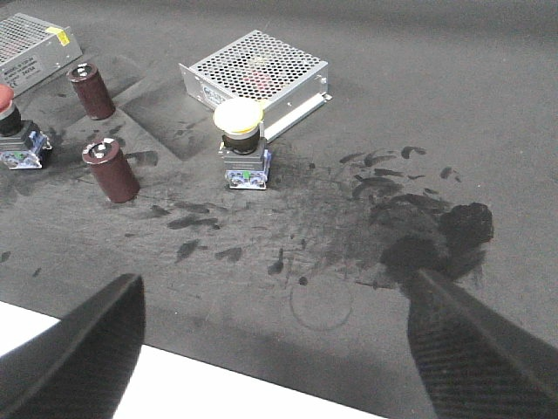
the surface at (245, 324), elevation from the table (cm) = 0.0
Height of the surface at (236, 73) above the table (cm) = 3.8
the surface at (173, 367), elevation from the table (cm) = 2.3
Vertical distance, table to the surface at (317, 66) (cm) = 4.0
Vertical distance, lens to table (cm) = 28.2
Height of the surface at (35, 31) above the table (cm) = 3.9
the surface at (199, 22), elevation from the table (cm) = 0.0
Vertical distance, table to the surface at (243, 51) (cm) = 3.9
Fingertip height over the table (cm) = 17.2
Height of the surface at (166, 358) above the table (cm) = 2.3
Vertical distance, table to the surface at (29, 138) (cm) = 3.1
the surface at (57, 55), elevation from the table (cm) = 1.6
